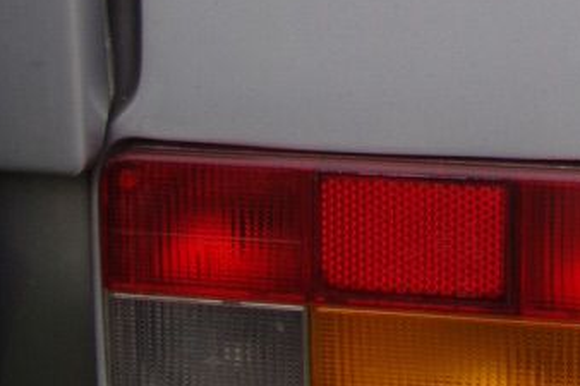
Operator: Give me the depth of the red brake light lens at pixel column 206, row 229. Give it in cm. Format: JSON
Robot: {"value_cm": 157.2}
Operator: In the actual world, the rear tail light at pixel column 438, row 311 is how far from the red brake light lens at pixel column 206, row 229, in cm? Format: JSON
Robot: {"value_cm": 13.6}
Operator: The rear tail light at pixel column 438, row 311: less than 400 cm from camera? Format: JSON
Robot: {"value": true}
